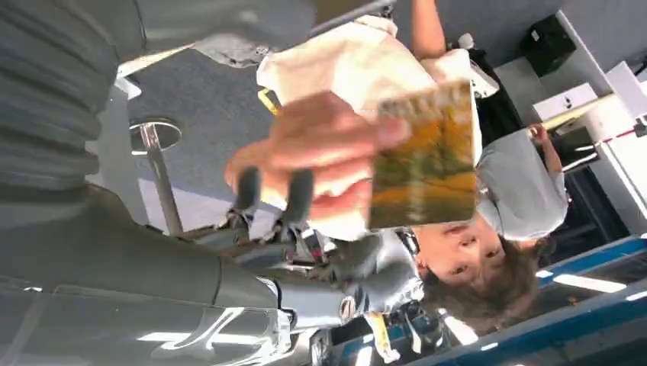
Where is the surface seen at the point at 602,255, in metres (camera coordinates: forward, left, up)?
(4.315, -3.677, -0.930)

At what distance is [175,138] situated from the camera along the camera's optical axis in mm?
2045

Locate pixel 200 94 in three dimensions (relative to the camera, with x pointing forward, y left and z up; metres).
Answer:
(1.801, 0.680, 0.502)

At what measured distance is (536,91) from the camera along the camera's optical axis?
2.369 meters

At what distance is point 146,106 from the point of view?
1.736m

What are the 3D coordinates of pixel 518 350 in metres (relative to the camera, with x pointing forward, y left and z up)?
(3.009, -1.790, -1.521)

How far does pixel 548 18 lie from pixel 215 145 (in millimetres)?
2513

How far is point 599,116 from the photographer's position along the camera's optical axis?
7.518ft

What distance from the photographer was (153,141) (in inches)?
75.05

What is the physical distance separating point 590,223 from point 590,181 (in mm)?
586

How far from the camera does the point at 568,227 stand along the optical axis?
464.8cm

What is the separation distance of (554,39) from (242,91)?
2.175m

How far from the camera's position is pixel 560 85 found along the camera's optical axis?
7.651 ft

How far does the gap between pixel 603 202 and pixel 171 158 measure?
5.345m

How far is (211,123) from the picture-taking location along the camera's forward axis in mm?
2058

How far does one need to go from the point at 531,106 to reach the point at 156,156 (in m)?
2.488

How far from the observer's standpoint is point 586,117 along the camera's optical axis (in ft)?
7.716
